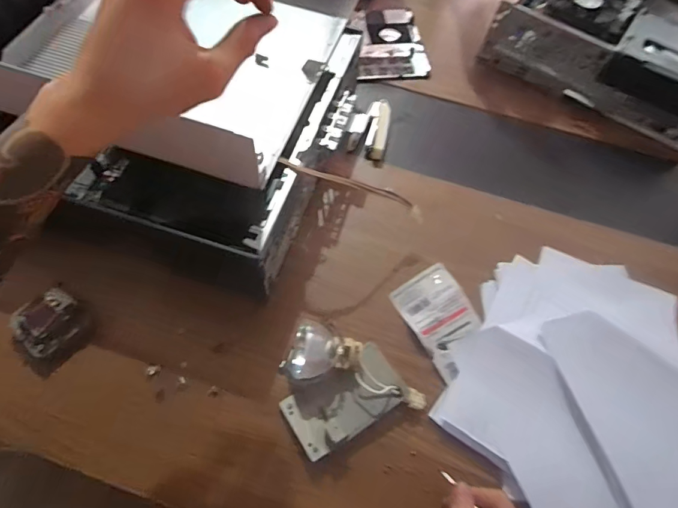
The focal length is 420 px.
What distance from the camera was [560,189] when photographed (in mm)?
645

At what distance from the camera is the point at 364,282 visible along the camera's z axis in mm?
473

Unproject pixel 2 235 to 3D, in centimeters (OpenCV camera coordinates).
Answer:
(-20.6, -1.1, 25.3)

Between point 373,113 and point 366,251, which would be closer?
point 366,251

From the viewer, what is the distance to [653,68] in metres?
0.554

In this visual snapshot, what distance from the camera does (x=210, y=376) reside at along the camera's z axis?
0.411 metres

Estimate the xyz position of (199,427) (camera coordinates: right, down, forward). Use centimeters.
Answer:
(-13.1, 16.3, 39.2)

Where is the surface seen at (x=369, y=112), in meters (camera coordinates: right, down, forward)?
(0.041, -0.191, 0.569)

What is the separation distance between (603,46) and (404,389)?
1.724 ft

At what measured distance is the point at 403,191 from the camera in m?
0.542

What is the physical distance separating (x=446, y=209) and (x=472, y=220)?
0.036 m

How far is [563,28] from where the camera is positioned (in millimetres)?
583

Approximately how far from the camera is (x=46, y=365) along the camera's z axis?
0.401m

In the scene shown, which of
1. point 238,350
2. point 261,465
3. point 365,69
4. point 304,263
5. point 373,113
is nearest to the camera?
point 261,465

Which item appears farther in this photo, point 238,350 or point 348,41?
point 348,41

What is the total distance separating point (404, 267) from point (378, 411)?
0.163 m

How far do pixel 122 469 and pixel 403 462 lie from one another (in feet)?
0.837

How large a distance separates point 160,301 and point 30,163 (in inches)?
9.72

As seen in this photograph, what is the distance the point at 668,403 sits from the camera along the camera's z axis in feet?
1.243

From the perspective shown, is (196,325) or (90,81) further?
(196,325)

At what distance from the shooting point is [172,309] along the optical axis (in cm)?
45.1

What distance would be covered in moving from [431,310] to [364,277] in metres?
0.082

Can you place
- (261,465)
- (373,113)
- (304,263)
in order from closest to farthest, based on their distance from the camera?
(261,465), (304,263), (373,113)
